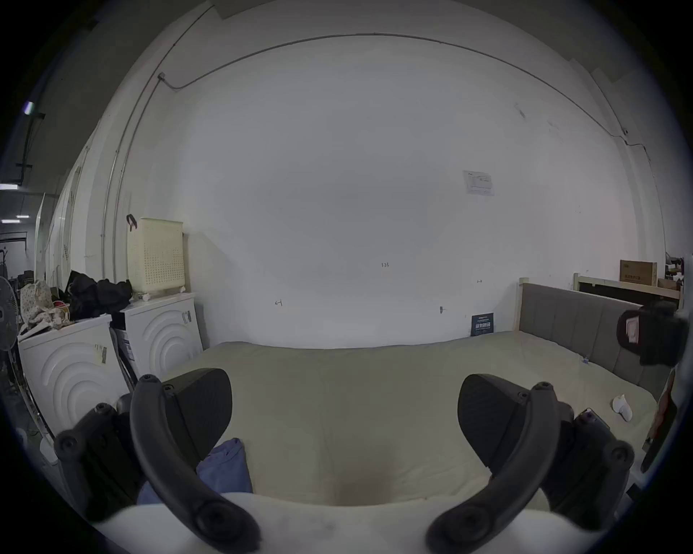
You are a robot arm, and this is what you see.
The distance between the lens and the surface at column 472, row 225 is 109.5 cm.
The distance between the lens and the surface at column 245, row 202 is 115.6 cm.
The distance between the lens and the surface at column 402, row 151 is 107.8 cm.
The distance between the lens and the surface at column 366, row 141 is 108.3 cm.
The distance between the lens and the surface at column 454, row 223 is 110.2 cm.
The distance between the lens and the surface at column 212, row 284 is 122.1 cm.
